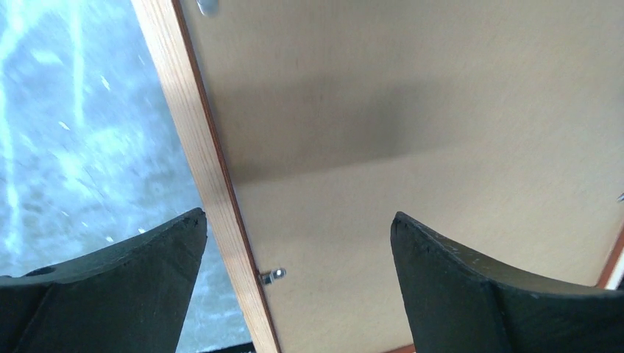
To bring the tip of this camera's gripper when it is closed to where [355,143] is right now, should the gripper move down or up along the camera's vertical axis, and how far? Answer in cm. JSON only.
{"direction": "up", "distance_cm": 3.8}

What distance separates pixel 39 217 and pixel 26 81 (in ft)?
0.237

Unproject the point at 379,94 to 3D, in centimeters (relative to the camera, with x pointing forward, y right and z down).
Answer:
(17.8, 3.8, -4.7)

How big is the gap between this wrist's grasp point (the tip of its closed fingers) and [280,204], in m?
0.048

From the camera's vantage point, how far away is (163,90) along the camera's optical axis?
13.9cm

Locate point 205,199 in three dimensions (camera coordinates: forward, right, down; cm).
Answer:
(17.0, -5.7, 1.1)

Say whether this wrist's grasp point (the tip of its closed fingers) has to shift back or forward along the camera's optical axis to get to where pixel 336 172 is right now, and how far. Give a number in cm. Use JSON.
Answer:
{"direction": "forward", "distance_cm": 4.5}

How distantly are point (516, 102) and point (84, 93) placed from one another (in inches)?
9.56

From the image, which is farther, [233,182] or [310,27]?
[233,182]

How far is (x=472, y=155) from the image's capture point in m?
0.211

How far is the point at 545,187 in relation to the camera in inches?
9.55

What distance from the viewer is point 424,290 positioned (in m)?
0.104

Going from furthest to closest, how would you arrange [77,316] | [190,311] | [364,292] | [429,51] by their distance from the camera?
1. [364,292]
2. [190,311]
3. [429,51]
4. [77,316]

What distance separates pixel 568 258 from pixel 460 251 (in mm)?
285

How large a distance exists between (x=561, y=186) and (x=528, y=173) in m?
0.041

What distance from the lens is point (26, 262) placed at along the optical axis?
17.7 cm

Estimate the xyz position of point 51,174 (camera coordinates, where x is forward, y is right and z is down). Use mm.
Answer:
(158, -131, -2)

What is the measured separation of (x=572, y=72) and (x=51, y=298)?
274 millimetres

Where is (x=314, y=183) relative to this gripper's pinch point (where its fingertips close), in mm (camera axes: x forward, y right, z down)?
(45, 8, -14)

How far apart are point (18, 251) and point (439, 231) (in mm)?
265

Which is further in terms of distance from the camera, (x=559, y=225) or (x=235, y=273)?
(x=559, y=225)

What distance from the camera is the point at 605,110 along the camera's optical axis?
223 millimetres

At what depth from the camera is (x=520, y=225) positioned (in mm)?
256

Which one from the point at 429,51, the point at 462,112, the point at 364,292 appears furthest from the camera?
the point at 364,292

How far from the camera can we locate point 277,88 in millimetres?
161

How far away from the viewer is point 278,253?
0.213m

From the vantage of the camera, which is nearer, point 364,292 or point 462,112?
point 462,112
